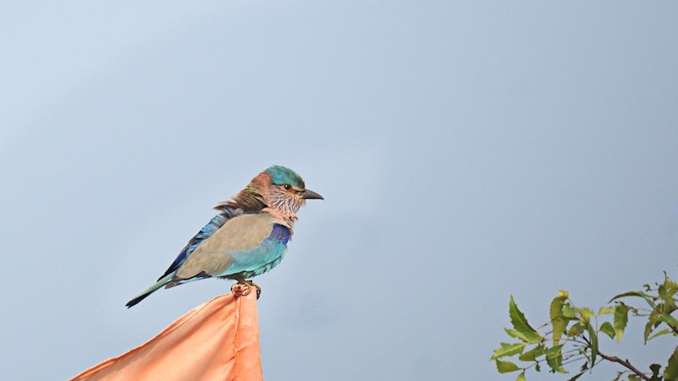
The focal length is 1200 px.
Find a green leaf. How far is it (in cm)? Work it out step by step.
Location: (558, 318)
Opposite edges: (556, 344), (559, 296)
Apparent span = sqrt((559 - 556)^2 + (344 - 296)^2) = 48 px
Physical span: about 4.9 cm
Distance = focal length * physical span / apparent span = 1200 * 4.9 / 48 = 122.5 cm
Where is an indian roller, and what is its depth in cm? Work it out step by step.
Location: (242, 235)
Opposite edges: (128, 307), (304, 184)
Apparent span = sqrt((304 - 128)^2 + (307 - 184)^2) = 215 px
Physical span: about 28.6 cm
Distance = focal length * physical span / apparent span = 1200 * 28.6 / 215 = 159.6 cm
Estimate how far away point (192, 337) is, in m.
1.377
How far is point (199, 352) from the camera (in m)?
1.371
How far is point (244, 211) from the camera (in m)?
1.641
